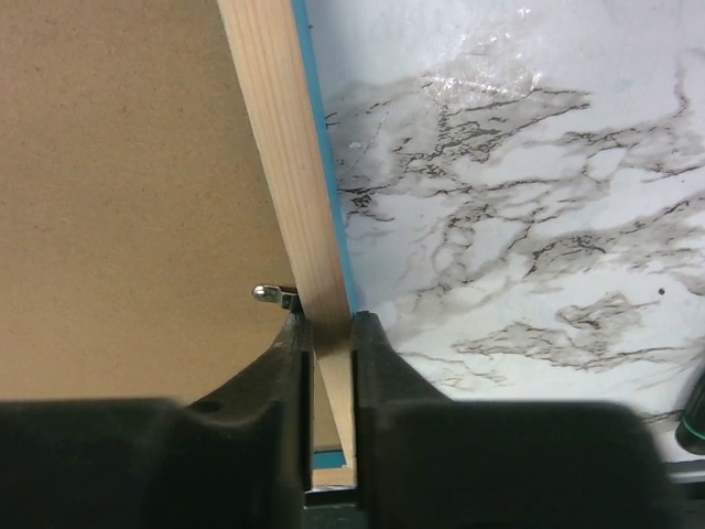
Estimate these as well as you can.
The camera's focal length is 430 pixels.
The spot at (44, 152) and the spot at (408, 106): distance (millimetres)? 102mm
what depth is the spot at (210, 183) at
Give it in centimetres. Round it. 13cm
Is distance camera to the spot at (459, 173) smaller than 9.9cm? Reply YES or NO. NO
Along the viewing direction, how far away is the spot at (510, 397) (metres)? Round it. 0.19m
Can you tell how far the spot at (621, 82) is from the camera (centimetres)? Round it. 11cm
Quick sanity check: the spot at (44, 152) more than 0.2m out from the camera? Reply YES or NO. NO
